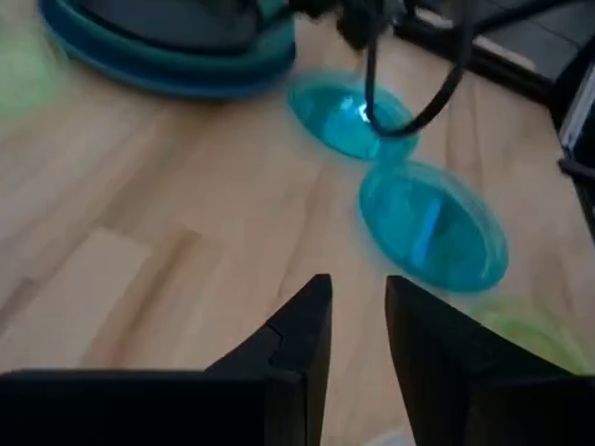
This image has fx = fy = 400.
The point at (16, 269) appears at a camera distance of 256 millimeters.
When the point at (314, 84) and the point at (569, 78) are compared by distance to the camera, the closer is the point at (314, 84).
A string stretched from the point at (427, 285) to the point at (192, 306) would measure 194 millimeters.
